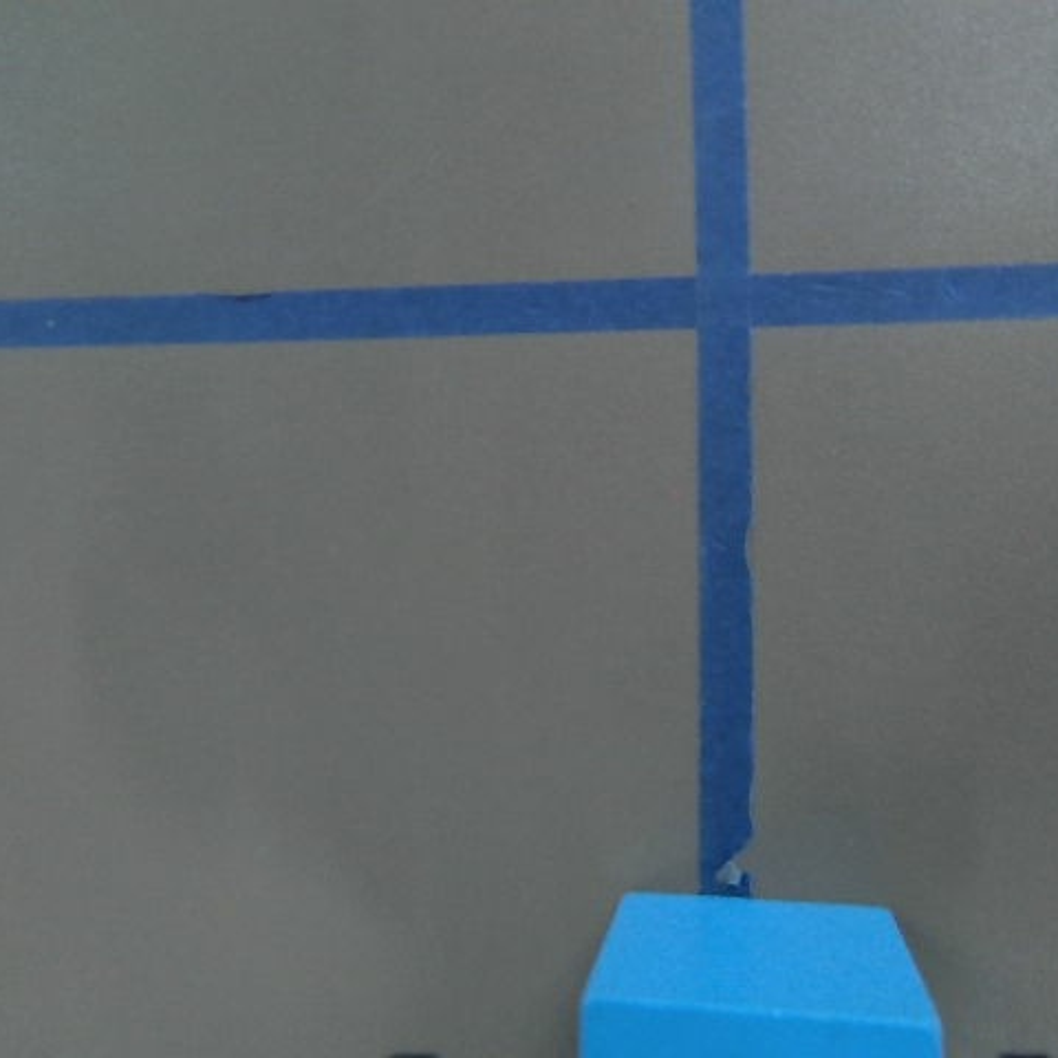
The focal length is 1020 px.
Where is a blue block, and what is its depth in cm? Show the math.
Location: (699, 975)
Edge pixels: (591, 976), (918, 976)
Span in pixels = 918 - 591 = 327 px
Physical span ≈ 4.7 cm
Depth = focal length * physical span / span in pixels = 1020 * 4.7 / 327 = 14.7 cm
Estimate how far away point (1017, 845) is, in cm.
18.0
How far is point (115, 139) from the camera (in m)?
0.208
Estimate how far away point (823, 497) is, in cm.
18.7
